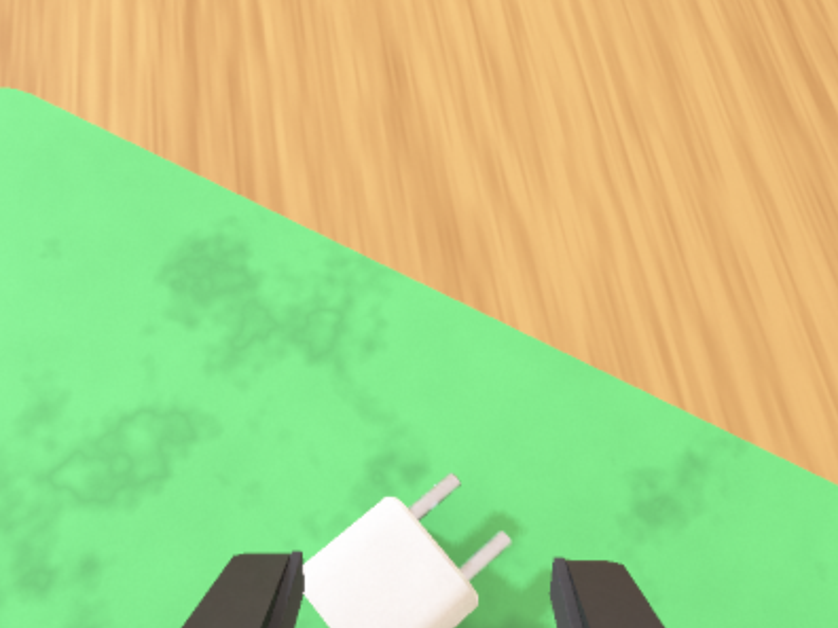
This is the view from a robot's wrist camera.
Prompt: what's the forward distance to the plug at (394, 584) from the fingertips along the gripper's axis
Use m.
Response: Something like 0.052m.

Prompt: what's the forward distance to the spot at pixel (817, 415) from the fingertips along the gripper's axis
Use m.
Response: Something like 0.112m.

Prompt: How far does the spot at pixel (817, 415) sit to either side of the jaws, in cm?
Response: Roughly 11.3cm to the right for the spot at pixel (817, 415).

